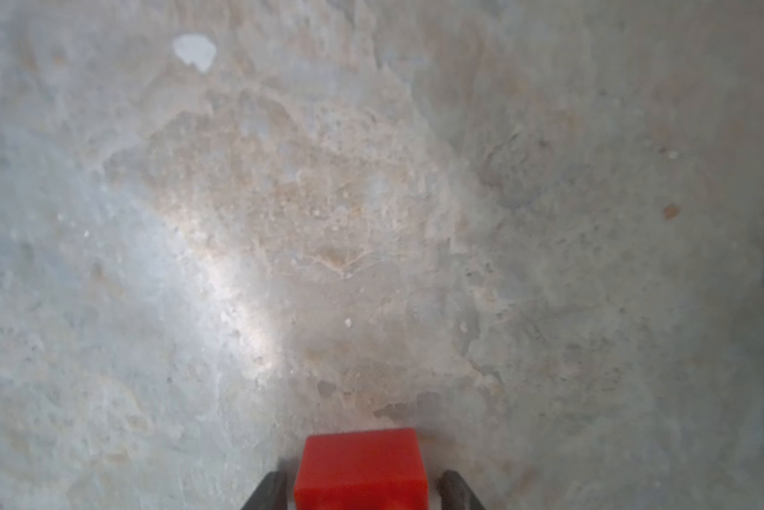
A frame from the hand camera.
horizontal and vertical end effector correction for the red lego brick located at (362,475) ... right 0.0 inches, up 0.8 inches
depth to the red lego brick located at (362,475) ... 3.0 inches
